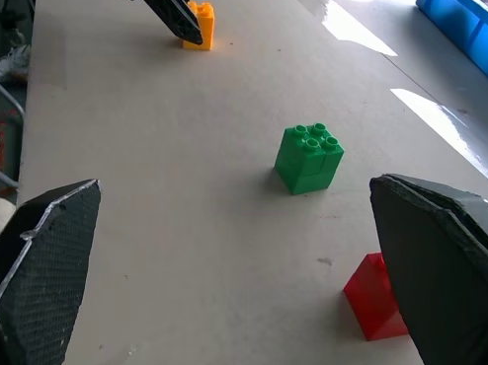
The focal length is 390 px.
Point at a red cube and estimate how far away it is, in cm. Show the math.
Pixel: (373, 298)
Opposite edges: (359, 265), (384, 338)
Size in the image = √((384 − 359)² + (338 − 265)²) = 77 px
Physical size ≈ 3.7 cm
Depth = focal length × physical size / size in the image = 390 × 3.7 / 77 = 18.7 cm
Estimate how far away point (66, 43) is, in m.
0.395
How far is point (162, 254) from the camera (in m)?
0.229
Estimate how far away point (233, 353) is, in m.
0.190
